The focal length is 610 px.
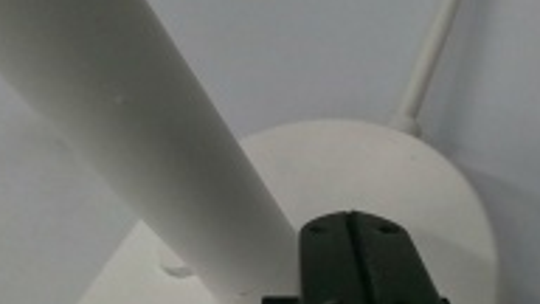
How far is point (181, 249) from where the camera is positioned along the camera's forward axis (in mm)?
109

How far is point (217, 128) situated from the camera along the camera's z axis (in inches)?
3.92

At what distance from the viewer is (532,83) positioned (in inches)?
7.07

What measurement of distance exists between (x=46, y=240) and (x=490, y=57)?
0.16 m

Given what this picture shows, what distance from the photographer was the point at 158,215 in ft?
0.34

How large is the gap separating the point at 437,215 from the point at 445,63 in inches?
3.06

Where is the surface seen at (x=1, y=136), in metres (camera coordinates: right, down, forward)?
(-0.118, -0.006, 0.274)

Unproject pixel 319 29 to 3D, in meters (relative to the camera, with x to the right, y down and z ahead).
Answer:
(0.018, -0.044, 0.230)

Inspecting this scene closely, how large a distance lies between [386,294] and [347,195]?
0.227 ft

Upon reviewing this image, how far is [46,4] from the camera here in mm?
74

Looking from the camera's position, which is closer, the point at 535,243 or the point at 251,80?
the point at 535,243

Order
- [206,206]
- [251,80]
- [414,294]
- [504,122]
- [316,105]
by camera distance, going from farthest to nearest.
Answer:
[251,80] → [316,105] → [504,122] → [206,206] → [414,294]

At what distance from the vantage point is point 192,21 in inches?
10.50

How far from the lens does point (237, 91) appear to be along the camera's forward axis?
8.95 inches

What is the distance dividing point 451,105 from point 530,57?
0.091 ft

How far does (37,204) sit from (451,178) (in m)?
0.16

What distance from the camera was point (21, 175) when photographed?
249 millimetres

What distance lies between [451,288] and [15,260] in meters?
0.16

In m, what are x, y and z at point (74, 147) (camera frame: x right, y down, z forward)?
(-0.029, 0.000, 0.093)

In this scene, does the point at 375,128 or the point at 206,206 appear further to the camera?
the point at 375,128

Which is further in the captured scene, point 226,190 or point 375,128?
point 375,128

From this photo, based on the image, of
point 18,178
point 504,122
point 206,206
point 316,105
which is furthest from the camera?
point 18,178

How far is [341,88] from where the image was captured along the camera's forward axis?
206 millimetres
